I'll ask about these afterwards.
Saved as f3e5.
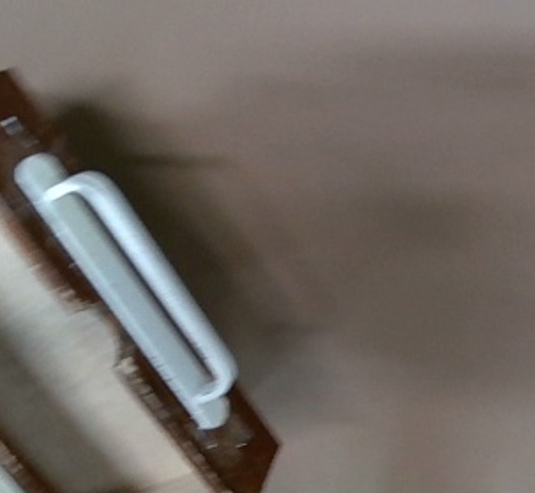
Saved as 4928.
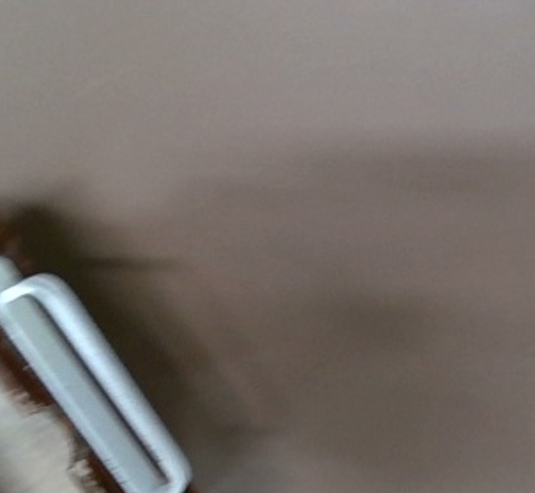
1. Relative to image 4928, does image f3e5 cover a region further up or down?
down
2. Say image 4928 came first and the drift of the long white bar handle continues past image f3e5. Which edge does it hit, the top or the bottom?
the top
